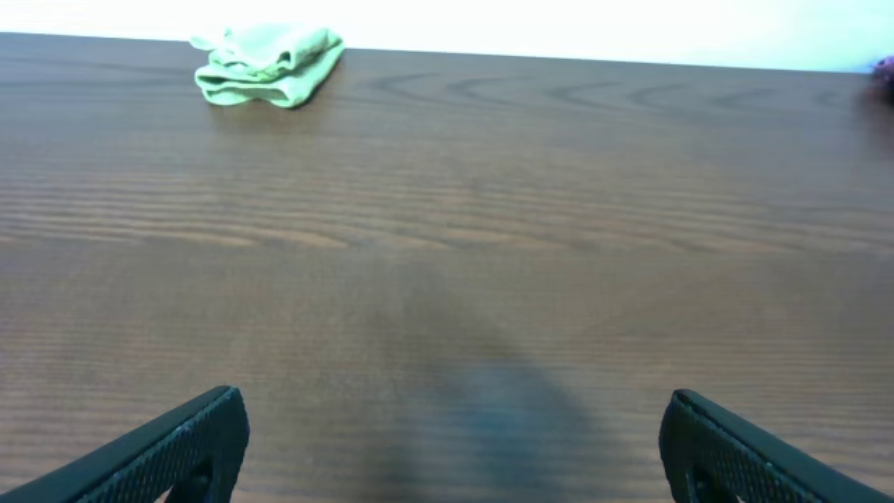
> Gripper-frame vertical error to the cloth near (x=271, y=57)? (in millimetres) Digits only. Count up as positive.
50
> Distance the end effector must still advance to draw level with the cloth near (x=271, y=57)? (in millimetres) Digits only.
397
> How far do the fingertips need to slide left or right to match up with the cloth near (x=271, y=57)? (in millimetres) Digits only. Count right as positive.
-171
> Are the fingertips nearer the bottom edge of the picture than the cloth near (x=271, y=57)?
yes
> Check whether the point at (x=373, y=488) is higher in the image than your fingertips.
no
